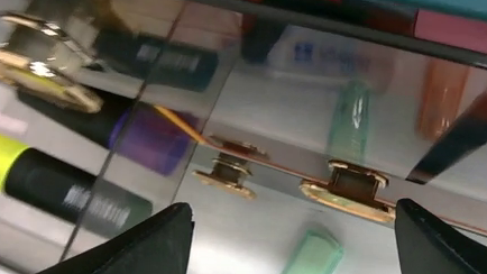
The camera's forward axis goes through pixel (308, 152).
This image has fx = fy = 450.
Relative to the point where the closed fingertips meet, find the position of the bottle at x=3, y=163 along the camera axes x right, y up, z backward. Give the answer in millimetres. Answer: (-145, 14, -68)
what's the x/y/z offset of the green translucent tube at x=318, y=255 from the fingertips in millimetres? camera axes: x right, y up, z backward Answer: (11, -43, -122)
